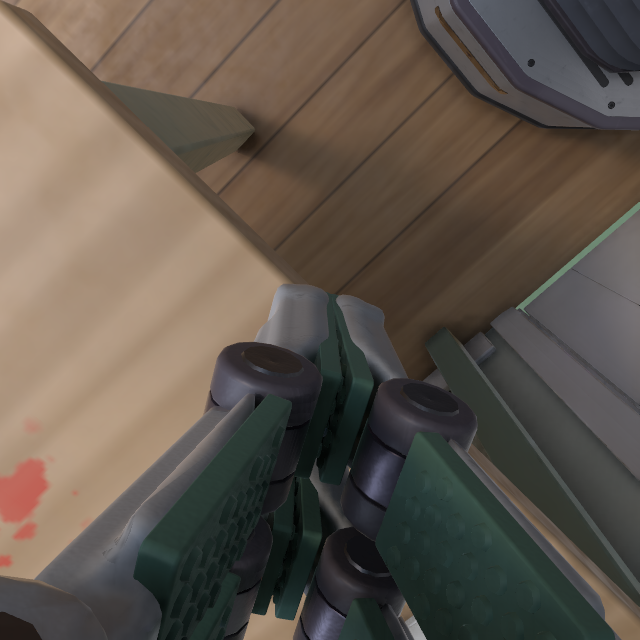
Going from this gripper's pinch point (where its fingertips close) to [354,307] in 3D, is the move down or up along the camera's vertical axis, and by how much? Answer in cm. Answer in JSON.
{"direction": "up", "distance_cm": 2.4}

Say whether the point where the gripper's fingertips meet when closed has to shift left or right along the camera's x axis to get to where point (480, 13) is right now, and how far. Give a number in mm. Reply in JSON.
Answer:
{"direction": "right", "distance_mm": 183}

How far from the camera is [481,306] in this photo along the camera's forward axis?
1041mm

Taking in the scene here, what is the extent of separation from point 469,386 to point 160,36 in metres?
0.693

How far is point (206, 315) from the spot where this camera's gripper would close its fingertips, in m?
0.124

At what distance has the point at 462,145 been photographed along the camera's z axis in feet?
3.117

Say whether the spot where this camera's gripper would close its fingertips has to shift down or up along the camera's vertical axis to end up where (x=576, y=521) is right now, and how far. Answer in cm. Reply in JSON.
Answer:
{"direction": "down", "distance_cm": 16.6}

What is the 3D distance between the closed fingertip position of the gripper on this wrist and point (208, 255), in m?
0.122

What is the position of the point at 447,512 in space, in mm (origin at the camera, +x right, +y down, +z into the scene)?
(16, 24, 72)

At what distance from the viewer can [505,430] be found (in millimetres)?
715

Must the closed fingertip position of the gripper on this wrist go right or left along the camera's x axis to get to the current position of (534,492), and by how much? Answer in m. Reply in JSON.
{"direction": "right", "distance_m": 0.226}

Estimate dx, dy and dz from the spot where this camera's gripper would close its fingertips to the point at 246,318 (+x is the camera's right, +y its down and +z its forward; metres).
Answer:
(-0.027, -0.022, 0.115)

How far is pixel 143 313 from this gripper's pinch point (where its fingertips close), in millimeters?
134

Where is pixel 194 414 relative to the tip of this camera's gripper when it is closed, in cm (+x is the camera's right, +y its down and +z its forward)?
(-5.1, 1.9, 12.8)

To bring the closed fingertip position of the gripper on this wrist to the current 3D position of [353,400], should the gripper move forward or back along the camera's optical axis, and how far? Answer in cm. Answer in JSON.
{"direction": "back", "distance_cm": 3.5}

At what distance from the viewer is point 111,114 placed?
21.5 centimetres

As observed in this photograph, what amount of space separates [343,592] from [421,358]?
39.12 inches

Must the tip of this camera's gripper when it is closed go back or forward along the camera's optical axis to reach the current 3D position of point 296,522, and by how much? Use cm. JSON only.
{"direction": "back", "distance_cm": 2.0}

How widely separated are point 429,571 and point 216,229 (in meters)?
0.179

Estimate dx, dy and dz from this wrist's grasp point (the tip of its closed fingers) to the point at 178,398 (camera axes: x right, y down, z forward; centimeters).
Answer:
(-5.7, 1.2, 12.5)
